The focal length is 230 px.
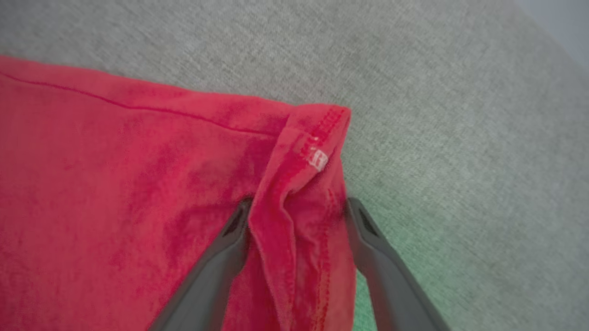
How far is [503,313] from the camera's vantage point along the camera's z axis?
4.42 inches

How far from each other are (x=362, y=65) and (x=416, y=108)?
1.40 inches

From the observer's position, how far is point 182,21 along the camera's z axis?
110 millimetres

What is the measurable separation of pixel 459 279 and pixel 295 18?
156mm

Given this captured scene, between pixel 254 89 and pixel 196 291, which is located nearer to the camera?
pixel 196 291

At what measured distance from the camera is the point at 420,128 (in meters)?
0.116

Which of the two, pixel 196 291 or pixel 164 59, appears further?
pixel 164 59

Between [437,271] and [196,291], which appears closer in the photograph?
[196,291]

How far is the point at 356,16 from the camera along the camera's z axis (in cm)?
11.6

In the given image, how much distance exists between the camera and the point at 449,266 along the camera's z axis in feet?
0.367

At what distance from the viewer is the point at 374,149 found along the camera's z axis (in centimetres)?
11.4

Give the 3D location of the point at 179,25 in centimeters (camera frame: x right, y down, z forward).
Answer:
(-5.6, -6.9, 11.0)

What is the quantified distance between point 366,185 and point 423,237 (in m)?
0.039

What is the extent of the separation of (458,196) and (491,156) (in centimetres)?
2.8

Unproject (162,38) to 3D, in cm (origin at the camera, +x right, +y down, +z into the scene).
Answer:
(-6.4, -6.2, 10.9)

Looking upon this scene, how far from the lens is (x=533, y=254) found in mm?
115

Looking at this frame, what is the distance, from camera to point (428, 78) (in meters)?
0.117

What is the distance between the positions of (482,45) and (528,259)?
0.119 metres

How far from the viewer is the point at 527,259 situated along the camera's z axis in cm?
11.5

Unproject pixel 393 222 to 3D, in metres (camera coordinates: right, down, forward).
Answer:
(0.050, 0.029, 0.113)
